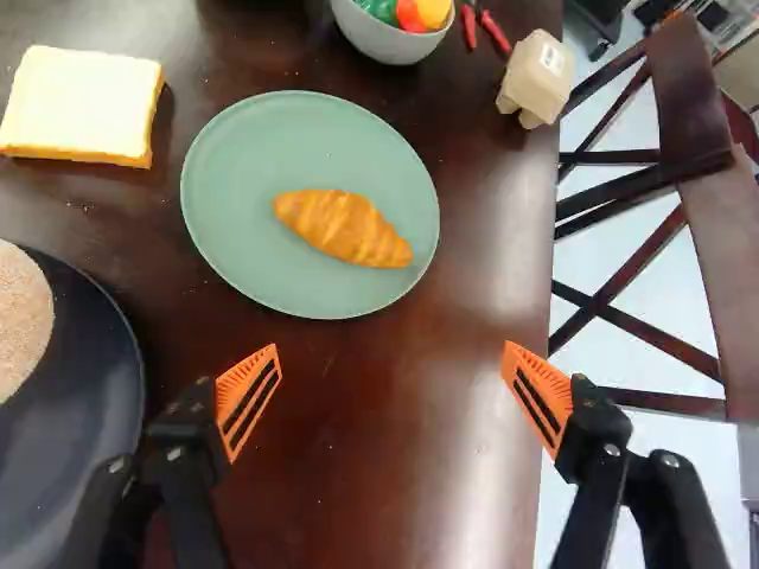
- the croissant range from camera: 10 inches
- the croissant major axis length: 6 inches
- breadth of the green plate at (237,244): 10 inches
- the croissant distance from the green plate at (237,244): 4 inches
